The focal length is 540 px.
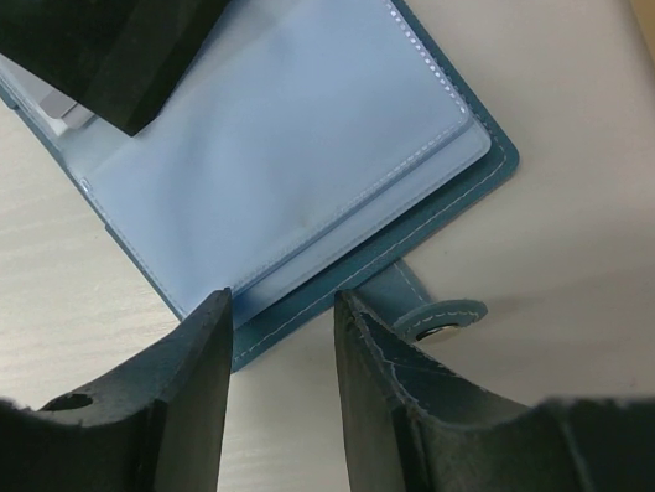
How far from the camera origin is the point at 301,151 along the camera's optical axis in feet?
0.46

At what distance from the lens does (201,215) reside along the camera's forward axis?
14.5cm

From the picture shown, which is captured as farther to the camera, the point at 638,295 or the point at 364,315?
the point at 638,295

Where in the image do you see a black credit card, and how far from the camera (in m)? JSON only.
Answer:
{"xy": [99, 14], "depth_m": 0.131}

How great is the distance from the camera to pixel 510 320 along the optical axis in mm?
152

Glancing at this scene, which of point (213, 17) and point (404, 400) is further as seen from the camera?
point (213, 17)

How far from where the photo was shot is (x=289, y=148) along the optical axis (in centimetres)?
14.1

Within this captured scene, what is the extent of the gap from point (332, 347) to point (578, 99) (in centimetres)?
9.4

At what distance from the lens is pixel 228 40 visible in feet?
0.45

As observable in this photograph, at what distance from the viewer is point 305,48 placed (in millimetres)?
137

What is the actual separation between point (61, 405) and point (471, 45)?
0.417ft

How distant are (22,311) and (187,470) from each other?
4.34 inches

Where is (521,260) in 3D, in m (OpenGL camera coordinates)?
(0.052, -0.004, -0.149)

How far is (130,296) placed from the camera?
15.9 cm

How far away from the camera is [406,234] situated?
14.7cm

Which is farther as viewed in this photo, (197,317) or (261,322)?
(261,322)

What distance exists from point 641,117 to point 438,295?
69 mm

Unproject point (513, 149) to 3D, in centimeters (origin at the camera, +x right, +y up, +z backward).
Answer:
(4.8, 2.5, -14.4)
